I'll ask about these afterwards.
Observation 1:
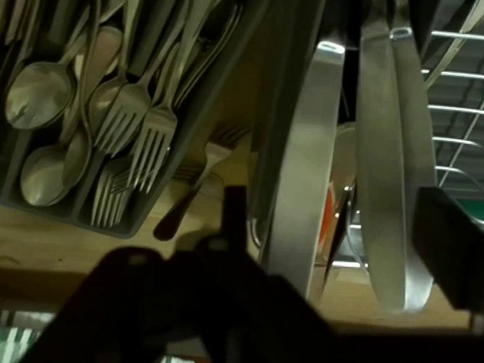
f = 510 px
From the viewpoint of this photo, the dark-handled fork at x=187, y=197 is 51.6 cm away.
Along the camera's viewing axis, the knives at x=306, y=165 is 26.4 cm out.
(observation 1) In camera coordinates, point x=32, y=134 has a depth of 42.7 cm.
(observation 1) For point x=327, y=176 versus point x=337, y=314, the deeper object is point x=337, y=314.
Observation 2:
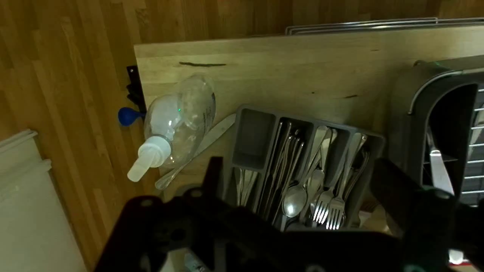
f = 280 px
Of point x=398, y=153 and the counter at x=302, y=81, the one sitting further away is the counter at x=302, y=81.
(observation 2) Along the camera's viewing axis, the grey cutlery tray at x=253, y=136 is 52.4 cm out.
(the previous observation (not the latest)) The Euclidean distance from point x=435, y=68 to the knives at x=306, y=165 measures 16.1 cm.
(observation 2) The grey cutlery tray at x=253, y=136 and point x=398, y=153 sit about 24.1 cm from each other.
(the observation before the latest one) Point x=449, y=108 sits 39.4 cm from the camera.
